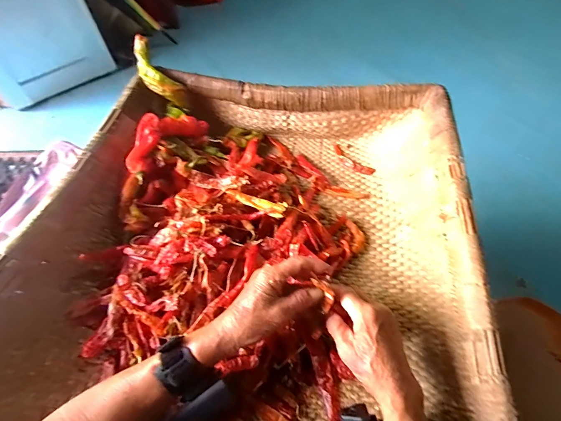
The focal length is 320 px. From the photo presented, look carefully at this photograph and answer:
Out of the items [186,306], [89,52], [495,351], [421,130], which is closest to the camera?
[495,351]

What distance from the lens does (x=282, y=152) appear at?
0.623 metres

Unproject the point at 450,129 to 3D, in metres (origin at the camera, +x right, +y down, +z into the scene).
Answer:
(0.266, -0.127, 0.473)

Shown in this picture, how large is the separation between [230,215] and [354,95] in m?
0.310

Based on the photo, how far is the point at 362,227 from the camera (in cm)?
53.3

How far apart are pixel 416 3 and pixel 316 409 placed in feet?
8.064

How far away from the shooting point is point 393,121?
0.598 metres

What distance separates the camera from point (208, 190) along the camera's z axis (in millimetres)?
521

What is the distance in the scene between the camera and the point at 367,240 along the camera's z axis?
50.8 cm

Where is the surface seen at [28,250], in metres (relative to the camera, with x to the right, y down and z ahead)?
(-0.319, 0.051, 0.431)

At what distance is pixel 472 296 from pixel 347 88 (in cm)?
39.4

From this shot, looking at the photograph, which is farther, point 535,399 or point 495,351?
point 535,399

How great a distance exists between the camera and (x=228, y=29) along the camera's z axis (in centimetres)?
180.1

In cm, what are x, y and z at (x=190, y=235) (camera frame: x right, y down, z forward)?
(-12.1, 3.4, 44.1)

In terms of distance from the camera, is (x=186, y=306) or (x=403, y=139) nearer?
(x=186, y=306)

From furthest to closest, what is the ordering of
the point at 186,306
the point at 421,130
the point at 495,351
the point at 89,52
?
the point at 89,52 > the point at 421,130 > the point at 186,306 > the point at 495,351

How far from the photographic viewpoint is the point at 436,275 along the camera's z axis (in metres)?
0.425

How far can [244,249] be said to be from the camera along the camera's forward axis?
0.445 metres

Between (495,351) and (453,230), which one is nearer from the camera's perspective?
(495,351)

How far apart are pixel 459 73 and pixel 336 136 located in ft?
6.873

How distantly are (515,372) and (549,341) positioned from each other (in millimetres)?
93

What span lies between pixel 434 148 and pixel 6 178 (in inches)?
33.32

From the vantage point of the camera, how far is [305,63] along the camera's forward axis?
1.903 m
